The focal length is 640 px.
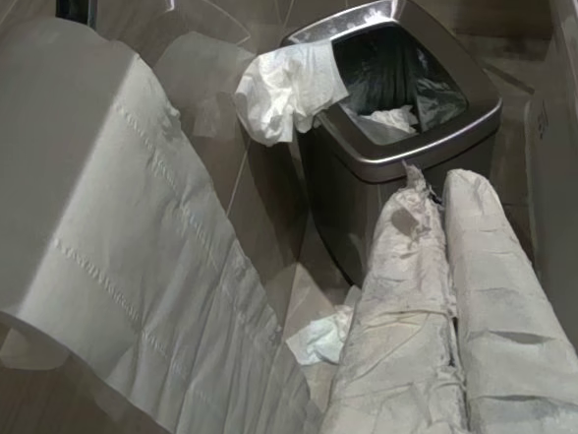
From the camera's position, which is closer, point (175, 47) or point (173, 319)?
point (173, 319)

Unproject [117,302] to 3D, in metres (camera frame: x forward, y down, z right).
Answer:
(0.218, 0.028, -0.055)

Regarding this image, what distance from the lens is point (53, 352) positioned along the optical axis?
0.198m

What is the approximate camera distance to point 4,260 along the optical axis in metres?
0.184

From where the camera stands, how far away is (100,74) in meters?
0.222

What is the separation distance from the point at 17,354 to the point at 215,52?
0.388 metres

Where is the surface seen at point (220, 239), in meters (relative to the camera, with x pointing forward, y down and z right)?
(0.302, 0.010, -0.030)

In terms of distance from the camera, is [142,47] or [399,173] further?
[399,173]

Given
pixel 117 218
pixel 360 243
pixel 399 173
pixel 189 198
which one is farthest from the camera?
pixel 360 243

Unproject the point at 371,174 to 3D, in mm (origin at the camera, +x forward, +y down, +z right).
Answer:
(609, -41, 80)

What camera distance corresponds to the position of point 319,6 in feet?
3.101

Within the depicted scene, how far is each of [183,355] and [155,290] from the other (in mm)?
38

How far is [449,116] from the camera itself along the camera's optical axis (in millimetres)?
682

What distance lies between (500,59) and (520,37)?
0.187 ft

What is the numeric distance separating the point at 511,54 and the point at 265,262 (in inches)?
23.50

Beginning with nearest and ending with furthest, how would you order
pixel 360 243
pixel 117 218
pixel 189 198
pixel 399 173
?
pixel 117 218, pixel 189 198, pixel 399 173, pixel 360 243

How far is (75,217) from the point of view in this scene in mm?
200

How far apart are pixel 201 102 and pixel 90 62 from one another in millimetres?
308

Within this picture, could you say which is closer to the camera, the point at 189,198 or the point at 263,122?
the point at 189,198

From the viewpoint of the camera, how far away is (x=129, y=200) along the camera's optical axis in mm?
225

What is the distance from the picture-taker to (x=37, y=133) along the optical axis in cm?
20.6

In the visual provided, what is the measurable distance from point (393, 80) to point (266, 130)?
22.2 cm

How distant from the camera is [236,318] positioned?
32.3 centimetres
